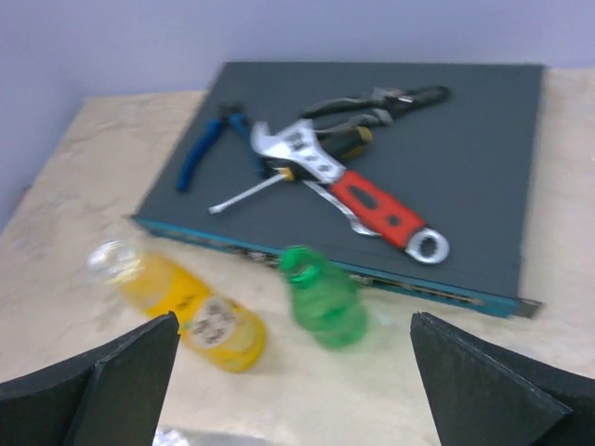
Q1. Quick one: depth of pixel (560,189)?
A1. around 415 mm

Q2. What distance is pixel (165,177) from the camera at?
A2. around 533 mm

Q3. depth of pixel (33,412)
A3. around 65 mm

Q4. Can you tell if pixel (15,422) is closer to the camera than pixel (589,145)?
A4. yes

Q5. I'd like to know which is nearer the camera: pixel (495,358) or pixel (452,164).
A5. pixel (495,358)

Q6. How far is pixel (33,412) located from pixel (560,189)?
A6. around 477 mm

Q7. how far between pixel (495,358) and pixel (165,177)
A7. around 501 mm

